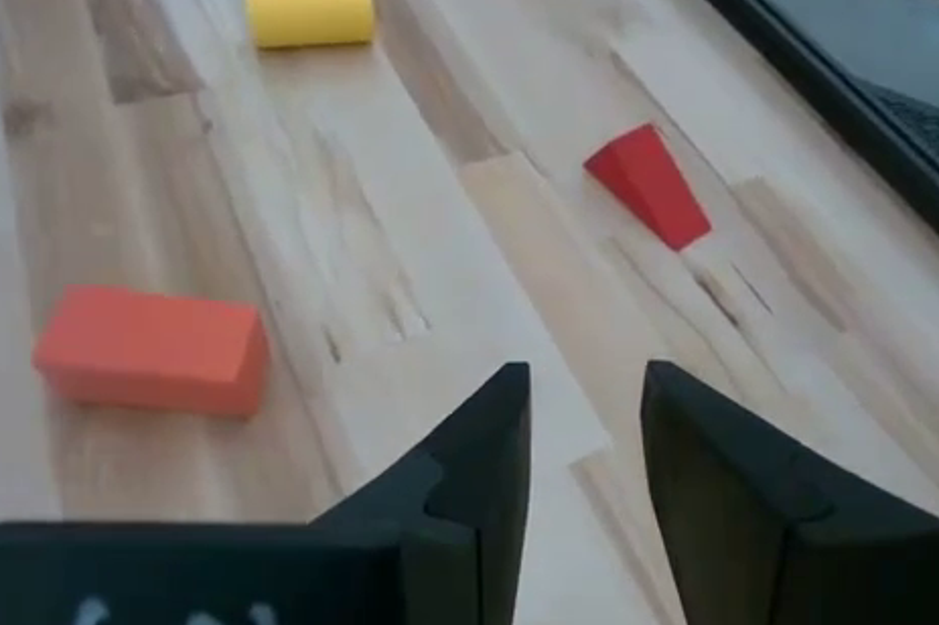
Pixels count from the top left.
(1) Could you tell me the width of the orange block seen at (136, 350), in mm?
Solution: 37 mm, roughly.
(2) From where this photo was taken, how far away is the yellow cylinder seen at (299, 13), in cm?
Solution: Maybe 32.5 cm.
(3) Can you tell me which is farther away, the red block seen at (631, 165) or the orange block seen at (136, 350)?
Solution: I'd go with the red block.
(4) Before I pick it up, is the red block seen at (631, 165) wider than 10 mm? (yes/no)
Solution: yes
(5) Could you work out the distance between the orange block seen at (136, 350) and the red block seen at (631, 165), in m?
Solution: About 0.215 m apart.
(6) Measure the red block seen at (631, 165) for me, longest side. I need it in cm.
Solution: close to 5.9 cm
